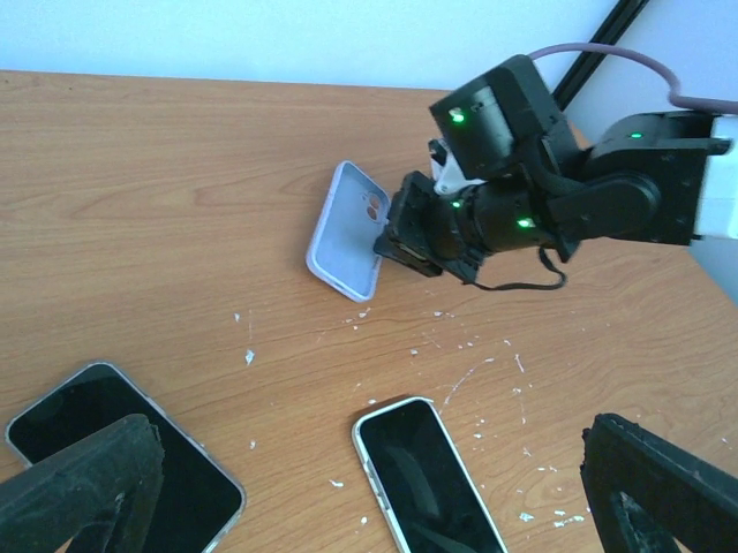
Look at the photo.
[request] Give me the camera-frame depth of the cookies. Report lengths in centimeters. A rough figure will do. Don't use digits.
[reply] can't see any cookies
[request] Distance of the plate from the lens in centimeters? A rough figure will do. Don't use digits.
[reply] not in view
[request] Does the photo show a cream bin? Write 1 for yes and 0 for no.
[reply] 0
